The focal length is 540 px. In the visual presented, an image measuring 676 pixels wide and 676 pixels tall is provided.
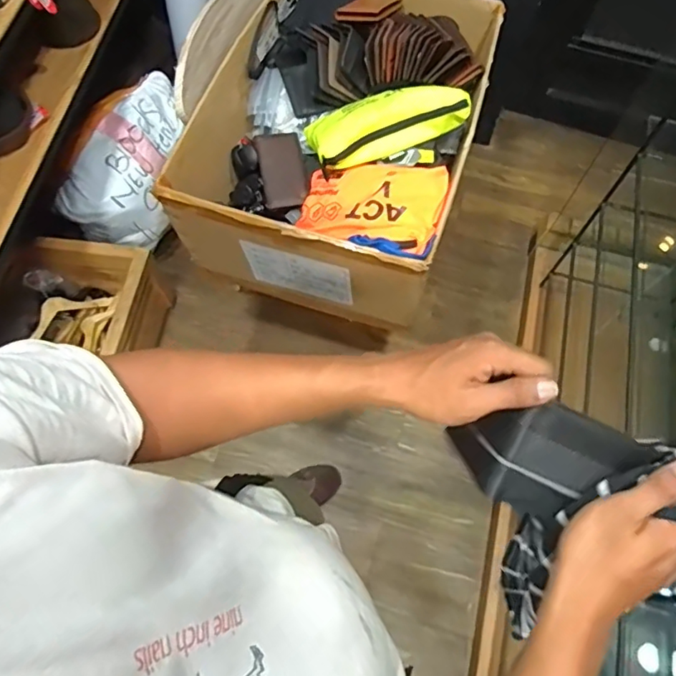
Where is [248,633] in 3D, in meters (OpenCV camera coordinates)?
(-0.050, 0.169, 0.346)

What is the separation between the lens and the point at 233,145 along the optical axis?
3.544 ft

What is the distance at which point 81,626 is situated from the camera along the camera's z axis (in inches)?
10.14

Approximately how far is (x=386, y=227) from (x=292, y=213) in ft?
0.875

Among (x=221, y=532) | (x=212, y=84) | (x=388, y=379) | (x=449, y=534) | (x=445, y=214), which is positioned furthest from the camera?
(x=449, y=534)

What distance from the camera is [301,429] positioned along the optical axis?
148.8cm

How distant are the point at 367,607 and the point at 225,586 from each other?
16.8cm

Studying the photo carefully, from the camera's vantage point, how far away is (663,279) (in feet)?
5.011

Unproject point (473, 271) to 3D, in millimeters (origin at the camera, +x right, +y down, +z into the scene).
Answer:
(433, -217, 1684)

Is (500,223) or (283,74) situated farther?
(500,223)

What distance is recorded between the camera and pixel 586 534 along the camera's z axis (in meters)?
0.397

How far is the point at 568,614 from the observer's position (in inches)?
15.07

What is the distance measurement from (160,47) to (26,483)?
1591mm

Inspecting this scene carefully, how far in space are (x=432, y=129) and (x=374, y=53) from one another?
0.715 ft

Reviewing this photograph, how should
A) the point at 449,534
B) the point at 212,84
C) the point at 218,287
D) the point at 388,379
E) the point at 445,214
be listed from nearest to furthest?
the point at 388,379, the point at 445,214, the point at 212,84, the point at 449,534, the point at 218,287

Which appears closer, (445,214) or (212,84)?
(445,214)

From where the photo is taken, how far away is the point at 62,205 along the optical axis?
4.853ft

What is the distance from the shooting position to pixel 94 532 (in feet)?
0.970

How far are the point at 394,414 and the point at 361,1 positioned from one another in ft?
3.399

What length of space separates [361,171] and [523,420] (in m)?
0.631

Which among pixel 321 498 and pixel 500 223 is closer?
pixel 321 498

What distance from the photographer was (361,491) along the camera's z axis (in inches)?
58.86

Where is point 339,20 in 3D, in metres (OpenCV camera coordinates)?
(0.003, -0.659, 1.050)
